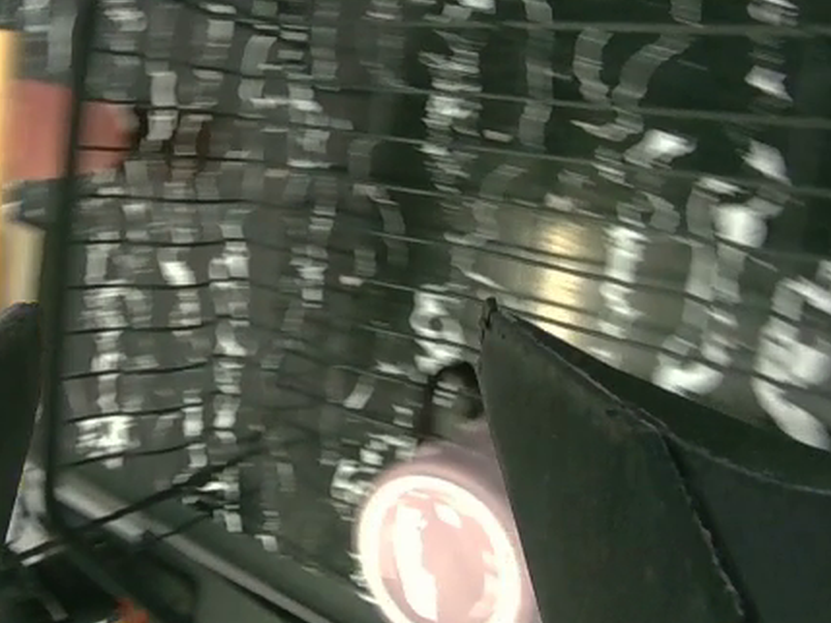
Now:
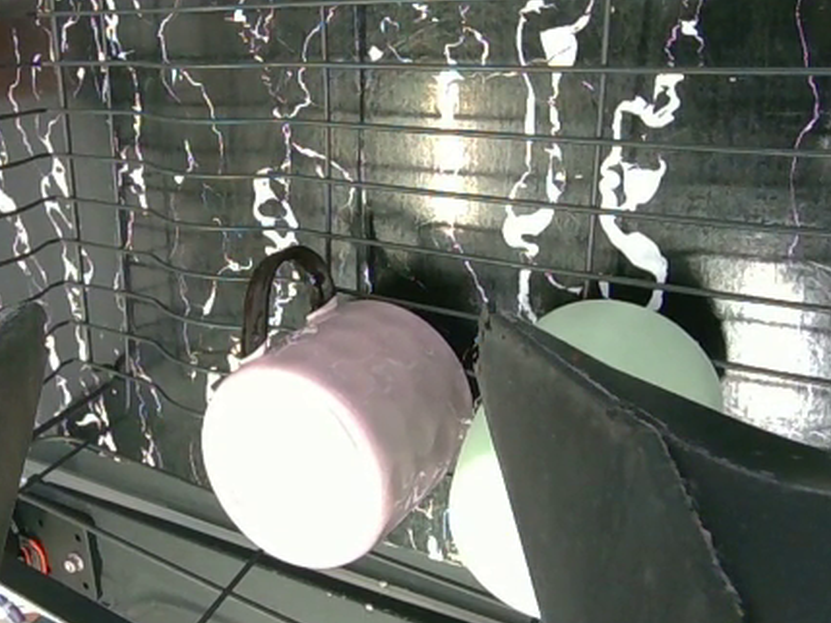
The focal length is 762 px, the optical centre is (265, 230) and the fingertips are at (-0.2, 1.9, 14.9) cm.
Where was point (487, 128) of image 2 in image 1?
[647, 283]
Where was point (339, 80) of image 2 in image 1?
[514, 218]
